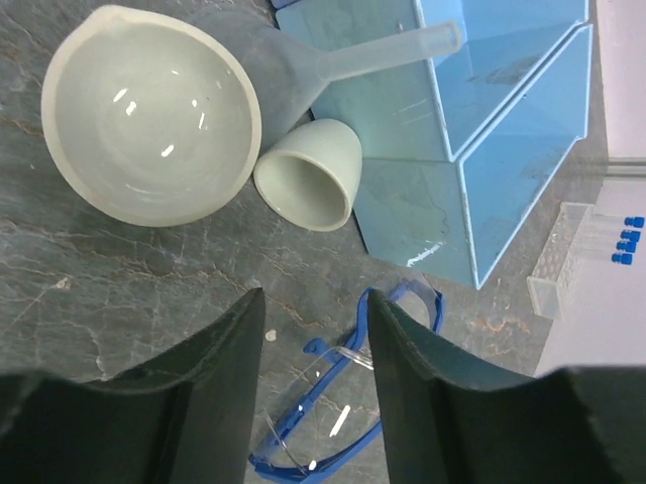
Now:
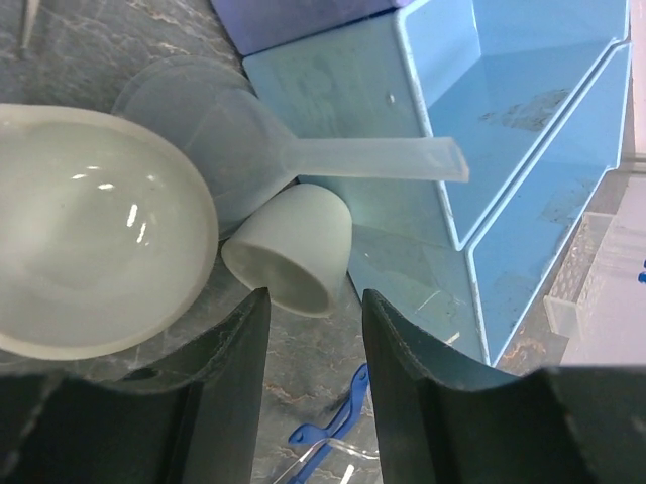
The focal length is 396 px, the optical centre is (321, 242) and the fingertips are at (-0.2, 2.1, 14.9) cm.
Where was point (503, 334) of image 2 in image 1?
[489, 260]
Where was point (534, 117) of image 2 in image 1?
[511, 75]
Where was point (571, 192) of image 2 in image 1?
[546, 156]
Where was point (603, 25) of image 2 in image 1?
[567, 10]
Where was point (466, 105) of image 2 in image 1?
[455, 74]
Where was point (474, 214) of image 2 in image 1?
[463, 137]
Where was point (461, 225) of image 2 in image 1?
[453, 145]
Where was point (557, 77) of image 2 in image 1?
[529, 48]
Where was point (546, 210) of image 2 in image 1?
[524, 170]
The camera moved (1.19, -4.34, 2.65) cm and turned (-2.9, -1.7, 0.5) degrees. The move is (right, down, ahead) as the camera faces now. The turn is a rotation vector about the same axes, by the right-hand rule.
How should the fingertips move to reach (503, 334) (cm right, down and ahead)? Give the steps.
Match in image 1: (489, 260)
Lens distortion: small
Without the rotation = (489, 260) rotated by (2.9, 1.7, -0.5) degrees = (503, 239)
Parallax in y = 239 - 334 = -95 px
Pixels from centre = 239 - 242 = -3 px
Depth = (focal length × move down - pixels from centre × move ahead) / parallax = (396 × (-4.34) - (-3) × 2.65) / (-95) = (-1718.64 - (-7.95)) / (-95) = -1710.69 / (-95) = 18.0 cm
Right of the camera = (x - centre x) × depth / focal length = (503 - 321) × 18.0 / 396 = 8.3 cm
Down from the camera = (y - centre y) × depth / focal length = (334 - 242) × 18.0 / 396 = 4.2 cm
Offset = (right, down, depth) - fingertips = (8.3, 4.2, 18.0) - (-0.2, 2.1, 14.9) = (8.5, 2.1, 3.1) cm
Between the fingers? no
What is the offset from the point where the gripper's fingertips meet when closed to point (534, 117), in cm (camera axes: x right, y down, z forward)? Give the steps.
Match in image 1: (511, 75)
Lens distortion: small
Without the rotation = (511, 75) rotated by (2.9, 1.7, -0.5) degrees = (529, 46)
Parallax in y = 46 - 117 = -71 px
Pixels from centre = 46 - 242 = -196 px
Depth = (focal length × move down - pixels from centre × move ahead) / parallax = (396 × (-4.34) - (-196) × 2.65) / (-71) = (-1718.64 - (-519.4)) / (-71) = -1199.24 / (-71) = 16.9 cm
Right of the camera = (x - centre x) × depth / focal length = (534 - 321) × 16.9 / 396 = 9.1 cm
Down from the camera = (y - centre y) × depth / focal length = (117 - 242) × 16.9 / 396 = -5.3 cm
Offset = (right, down, depth) - fingertips = (9.1, -5.3, 16.9) - (-0.2, 2.1, 14.9) = (9.3, -7.4, 2.0) cm
Between the fingers? no
